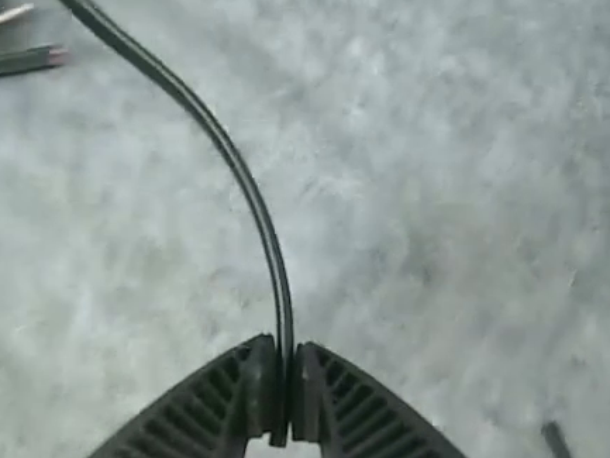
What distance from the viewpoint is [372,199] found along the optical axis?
0.595 ft

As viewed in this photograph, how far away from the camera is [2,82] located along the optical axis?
0.17 meters

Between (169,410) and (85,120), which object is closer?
(169,410)

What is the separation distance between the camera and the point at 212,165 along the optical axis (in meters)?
0.18

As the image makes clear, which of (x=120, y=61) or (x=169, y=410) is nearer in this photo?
(x=169, y=410)

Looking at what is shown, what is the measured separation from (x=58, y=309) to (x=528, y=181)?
0.14 meters

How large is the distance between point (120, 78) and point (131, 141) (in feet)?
0.06

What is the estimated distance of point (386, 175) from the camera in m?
0.18

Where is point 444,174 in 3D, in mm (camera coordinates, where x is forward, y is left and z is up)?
(182, -40, 16)

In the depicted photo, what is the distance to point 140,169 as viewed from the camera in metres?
0.18

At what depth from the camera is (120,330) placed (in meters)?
0.18

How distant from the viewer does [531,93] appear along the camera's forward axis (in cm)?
18.1

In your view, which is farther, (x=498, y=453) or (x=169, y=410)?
(x=498, y=453)

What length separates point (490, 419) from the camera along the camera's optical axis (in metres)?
0.19

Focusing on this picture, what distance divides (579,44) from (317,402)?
132mm

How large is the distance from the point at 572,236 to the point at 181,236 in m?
0.11

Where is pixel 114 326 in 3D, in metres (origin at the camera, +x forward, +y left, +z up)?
(0.181, 0.053, -0.027)
